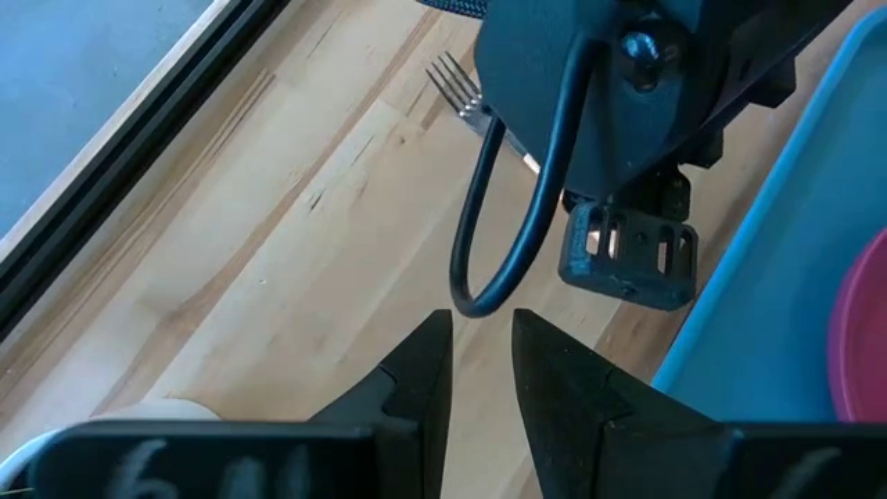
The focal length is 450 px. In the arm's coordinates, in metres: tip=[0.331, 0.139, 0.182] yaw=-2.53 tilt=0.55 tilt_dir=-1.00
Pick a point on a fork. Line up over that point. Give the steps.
Fork: at (453, 81)
Going straight down, the gripper lands at: (455, 339)
Gap right in the image ≈ 0.000 m
Gap up in the image ≈ 0.184 m
Image right, in the arm's axes = (cos(yaw), sin(yaw)) = (cos(-2.53), sin(-2.53)) = (-0.819, -0.574)
Image up, in the arm's axes = (-sin(yaw), cos(yaw)) = (0.574, -0.819)
Move = gap right × image right + gap up × image up = 0.000 × (-0.819, -0.574) + 0.184 × (0.574, -0.819) = (0.106, -0.151) m
New position = tip + move = (0.331, 0.139) + (0.106, -0.151) = (0.437, -0.012) m
Distance to move = √(0.106² + (-0.151)²) = 0.184 m
Lined up before moving (within 0.02 m)? 0.184 ≥ 0.02, so no
